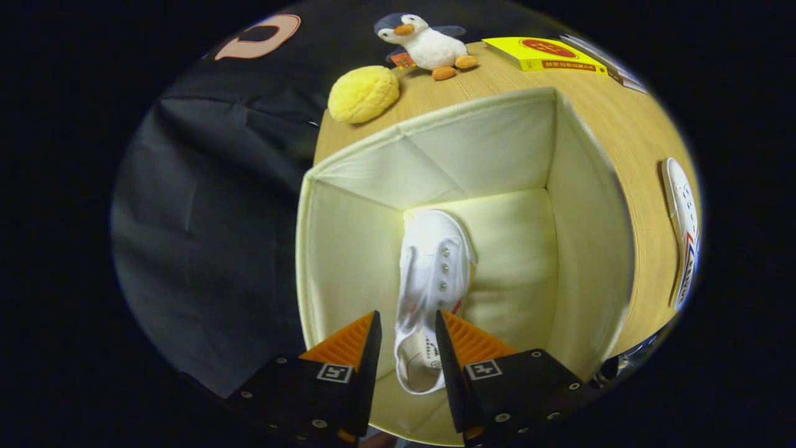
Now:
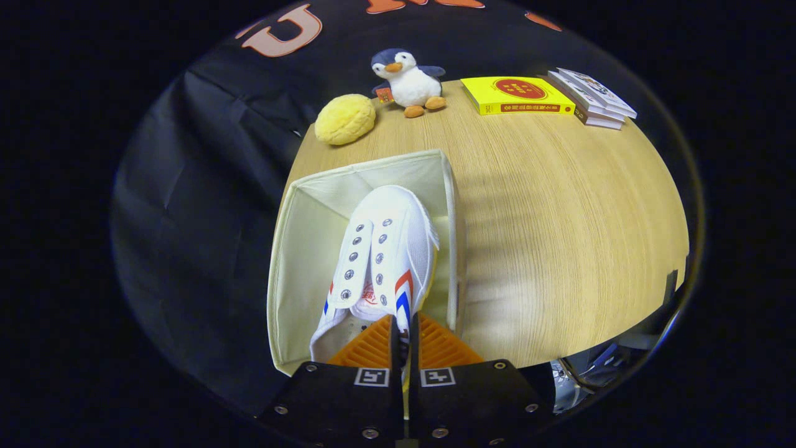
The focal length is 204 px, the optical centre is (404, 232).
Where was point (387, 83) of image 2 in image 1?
[402, 47]
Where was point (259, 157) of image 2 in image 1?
[278, 155]
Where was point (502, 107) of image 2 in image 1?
[544, 63]
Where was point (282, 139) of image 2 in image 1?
[297, 132]
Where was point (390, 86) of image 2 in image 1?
[407, 51]
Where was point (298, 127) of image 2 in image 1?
[312, 116]
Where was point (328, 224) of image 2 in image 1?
[371, 218]
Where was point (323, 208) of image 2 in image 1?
[359, 200]
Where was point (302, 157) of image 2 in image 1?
[323, 143]
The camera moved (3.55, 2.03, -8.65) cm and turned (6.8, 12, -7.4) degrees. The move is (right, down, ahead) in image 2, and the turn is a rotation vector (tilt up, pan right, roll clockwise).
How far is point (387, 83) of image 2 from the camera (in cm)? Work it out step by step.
Match in image 1: (402, 47)
Lens distortion: too large to triangulate
Estimated depth: about 36.8 cm
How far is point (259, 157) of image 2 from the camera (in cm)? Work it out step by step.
Match in image 1: (278, 155)
Lens distortion: too large to triangulate
Estimated depth: about 72.0 cm
